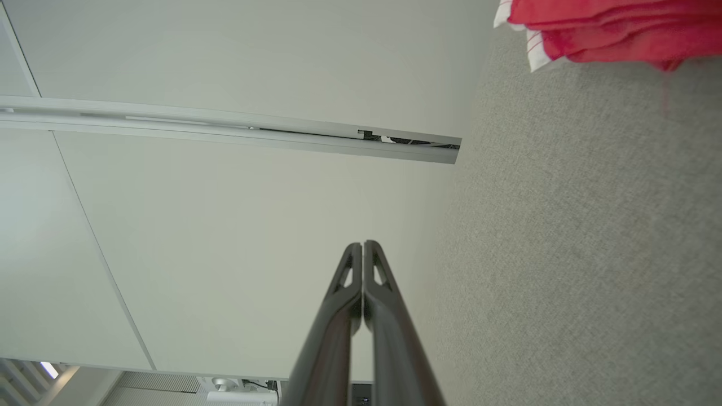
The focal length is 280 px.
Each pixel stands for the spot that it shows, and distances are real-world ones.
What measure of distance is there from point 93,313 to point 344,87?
87.6 centimetres

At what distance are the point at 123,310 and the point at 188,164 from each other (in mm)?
477

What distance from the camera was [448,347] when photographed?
0.328 meters

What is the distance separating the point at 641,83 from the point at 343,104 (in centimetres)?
47.7

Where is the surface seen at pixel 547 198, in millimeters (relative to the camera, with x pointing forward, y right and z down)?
(193, 133, -18)

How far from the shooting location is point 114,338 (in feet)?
2.551

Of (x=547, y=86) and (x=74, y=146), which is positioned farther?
(x=74, y=146)

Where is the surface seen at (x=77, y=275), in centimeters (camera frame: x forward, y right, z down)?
(66.9, -69.8, 12.9)

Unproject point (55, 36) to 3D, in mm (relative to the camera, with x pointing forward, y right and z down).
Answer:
(457, -535, -331)

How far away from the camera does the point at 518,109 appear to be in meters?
0.245

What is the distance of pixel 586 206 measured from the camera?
16.0cm

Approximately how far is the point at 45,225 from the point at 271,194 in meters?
0.524

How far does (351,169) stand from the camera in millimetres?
600

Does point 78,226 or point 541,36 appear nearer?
point 541,36

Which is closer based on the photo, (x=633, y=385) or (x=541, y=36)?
(x=633, y=385)

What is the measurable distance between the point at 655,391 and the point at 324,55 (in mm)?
577

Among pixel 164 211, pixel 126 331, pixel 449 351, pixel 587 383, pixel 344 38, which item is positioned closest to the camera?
pixel 587 383

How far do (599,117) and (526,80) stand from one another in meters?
0.099

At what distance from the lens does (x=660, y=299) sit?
11.7 cm

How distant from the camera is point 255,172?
0.585 meters

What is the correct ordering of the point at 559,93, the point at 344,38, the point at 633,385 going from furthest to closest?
1. the point at 344,38
2. the point at 559,93
3. the point at 633,385

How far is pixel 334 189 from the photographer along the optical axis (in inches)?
24.29

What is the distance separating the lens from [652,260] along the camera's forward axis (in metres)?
0.122
